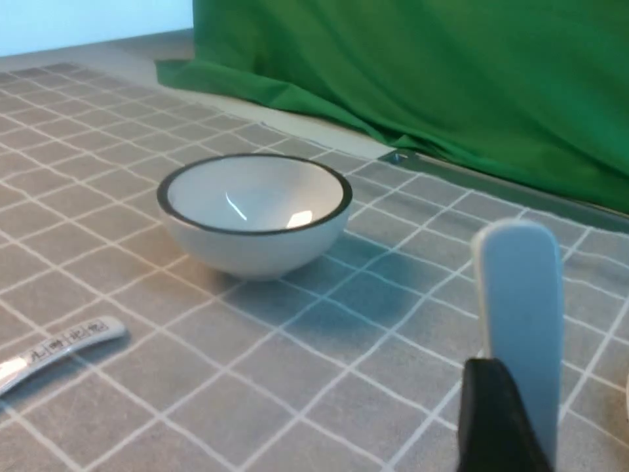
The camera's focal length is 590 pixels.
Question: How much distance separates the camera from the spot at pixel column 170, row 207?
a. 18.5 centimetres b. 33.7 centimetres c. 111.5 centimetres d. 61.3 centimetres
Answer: b.

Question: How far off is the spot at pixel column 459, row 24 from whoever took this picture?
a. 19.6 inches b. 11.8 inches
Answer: a.

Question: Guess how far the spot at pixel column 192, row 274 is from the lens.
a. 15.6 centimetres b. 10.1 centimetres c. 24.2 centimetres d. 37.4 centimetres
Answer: d.

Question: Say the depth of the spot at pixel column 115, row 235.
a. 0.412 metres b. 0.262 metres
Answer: a.

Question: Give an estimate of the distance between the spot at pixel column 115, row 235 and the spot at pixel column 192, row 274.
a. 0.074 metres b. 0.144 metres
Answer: a.

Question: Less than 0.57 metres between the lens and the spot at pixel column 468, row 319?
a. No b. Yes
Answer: b.

